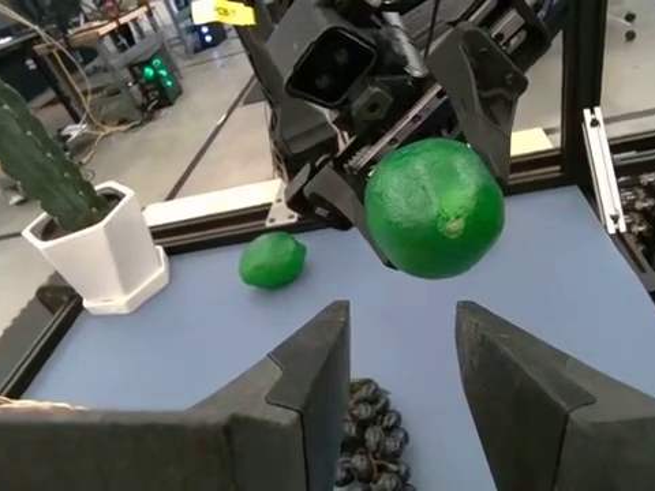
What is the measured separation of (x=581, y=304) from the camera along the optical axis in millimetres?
422

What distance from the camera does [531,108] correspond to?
266.7 cm

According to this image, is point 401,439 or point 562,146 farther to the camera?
point 562,146

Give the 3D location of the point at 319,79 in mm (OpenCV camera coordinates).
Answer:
(-4, -93, 249)

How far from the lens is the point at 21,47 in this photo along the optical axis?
384.3cm

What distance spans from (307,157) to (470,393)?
51.9 centimetres

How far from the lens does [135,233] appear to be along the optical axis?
0.62 m

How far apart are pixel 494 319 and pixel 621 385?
3.1 centimetres

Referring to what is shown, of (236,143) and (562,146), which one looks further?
(236,143)

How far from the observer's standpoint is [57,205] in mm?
570

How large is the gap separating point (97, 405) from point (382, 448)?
1.144 feet

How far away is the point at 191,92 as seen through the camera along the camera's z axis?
16.093ft

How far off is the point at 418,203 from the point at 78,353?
0.57 metres

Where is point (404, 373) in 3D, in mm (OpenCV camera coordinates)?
(76, 124, 424)

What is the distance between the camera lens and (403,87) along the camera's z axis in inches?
10.00

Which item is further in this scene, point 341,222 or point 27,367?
point 27,367

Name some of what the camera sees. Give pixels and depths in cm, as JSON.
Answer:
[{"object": "lime", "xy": [434, 207], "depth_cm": 18.0}]

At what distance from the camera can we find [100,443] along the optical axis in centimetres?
3.7
